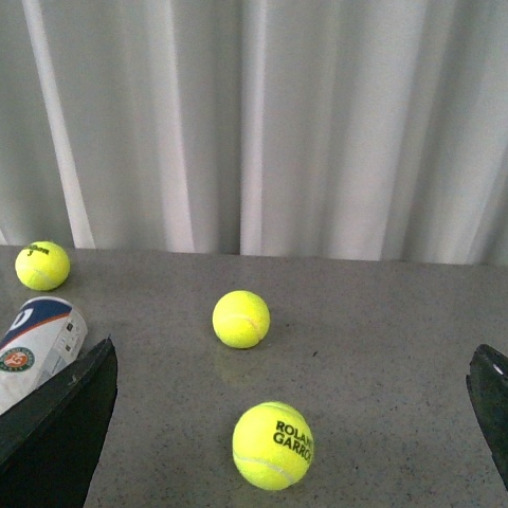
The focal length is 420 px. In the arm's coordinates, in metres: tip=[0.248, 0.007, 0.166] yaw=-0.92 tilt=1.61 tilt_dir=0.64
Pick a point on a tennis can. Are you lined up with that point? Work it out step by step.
Tennis can: at (13, 369)
Spot straight below the gripper: below the picture
Gap right in the picture: about -0.223 m
Gap up in the picture: about 0.207 m
Picture right, in the arm's axes = (cos(yaw), sin(yaw)) = (cos(-0.92), sin(-0.92)) = (0.606, -0.796)
Picture up, in the arm's axes = (-sin(yaw), cos(yaw)) = (0.796, 0.606)
Move = gap right * picture right + gap up * picture up = -0.223 * (0.606, -0.796) + 0.207 * (0.796, 0.606) = (0.030, 0.303) m
New position = tip + move = (0.248, 0.007) + (0.030, 0.303) = (0.278, 0.310) m
Length of the move = sqrt(0.030^2 + 0.303^2) = 0.304 m
Lined up (within 0.02 m)? 0.304 >= 0.02, so no
